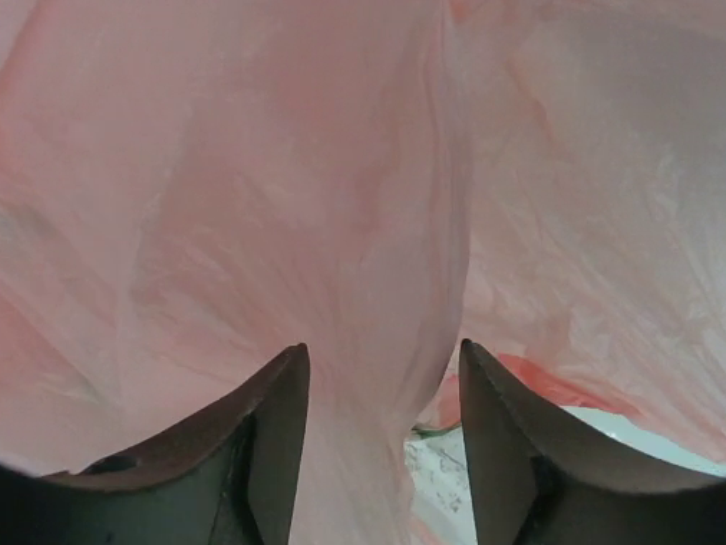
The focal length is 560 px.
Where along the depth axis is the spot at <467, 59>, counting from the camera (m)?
0.173 meters
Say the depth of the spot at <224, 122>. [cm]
19.7 centimeters
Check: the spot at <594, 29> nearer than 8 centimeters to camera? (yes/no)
No
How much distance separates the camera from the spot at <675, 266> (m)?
0.184 meters
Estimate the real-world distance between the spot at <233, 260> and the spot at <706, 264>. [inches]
6.6 inches
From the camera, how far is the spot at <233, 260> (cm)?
21.4 centimeters
